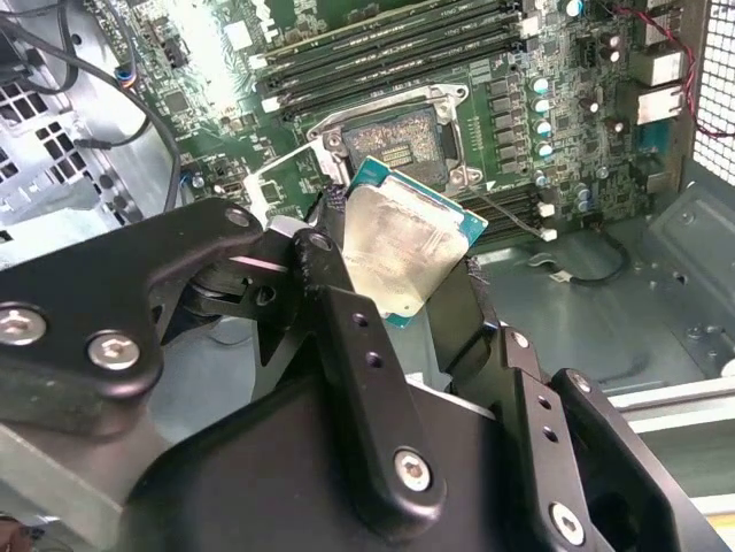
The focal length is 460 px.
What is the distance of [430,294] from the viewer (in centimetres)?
15.7

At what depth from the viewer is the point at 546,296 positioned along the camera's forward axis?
0.960 ft

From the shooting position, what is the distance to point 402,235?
14.4 centimetres

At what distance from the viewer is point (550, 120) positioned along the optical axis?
0.923 feet

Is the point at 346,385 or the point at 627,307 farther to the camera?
the point at 627,307

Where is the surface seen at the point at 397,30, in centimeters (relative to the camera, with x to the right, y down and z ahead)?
(1.8, -13.6, 25.3)

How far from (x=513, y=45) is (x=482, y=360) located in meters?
0.200

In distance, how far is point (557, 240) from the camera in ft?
1.073

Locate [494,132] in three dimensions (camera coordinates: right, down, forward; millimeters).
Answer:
(81, -89, 286)

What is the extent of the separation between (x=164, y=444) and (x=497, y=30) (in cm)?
26.6

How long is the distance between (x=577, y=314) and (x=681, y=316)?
0.052 m

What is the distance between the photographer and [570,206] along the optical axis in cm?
31.5

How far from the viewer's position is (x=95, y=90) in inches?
11.35

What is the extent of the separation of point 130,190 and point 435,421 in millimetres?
320

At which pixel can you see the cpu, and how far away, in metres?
(402, 248), 0.147 metres

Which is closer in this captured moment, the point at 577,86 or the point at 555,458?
the point at 555,458

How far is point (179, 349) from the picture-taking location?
361 mm

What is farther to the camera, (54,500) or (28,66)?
(28,66)
